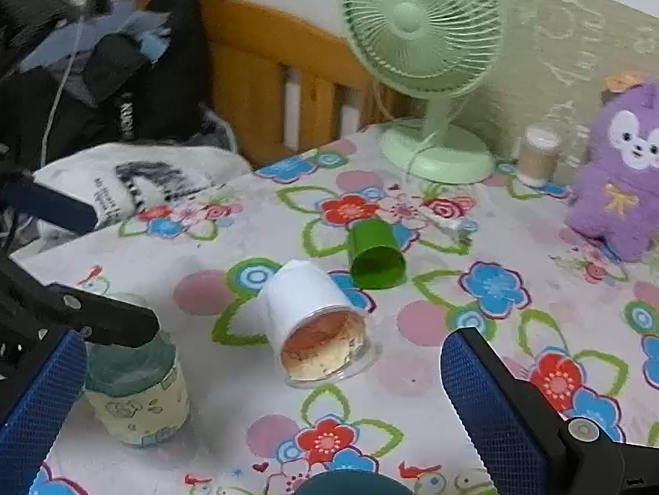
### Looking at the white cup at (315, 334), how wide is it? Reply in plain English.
Looks like 64 mm.

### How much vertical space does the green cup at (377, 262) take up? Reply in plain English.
I'd say 49 mm.

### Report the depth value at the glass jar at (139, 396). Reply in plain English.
I'd say 254 mm.

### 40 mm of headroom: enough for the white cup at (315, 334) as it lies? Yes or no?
No.

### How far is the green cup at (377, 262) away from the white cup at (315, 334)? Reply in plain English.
Estimated: 118 mm.

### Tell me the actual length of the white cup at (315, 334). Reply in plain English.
It measures roughly 98 mm.

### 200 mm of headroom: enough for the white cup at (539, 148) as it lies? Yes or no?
Yes.

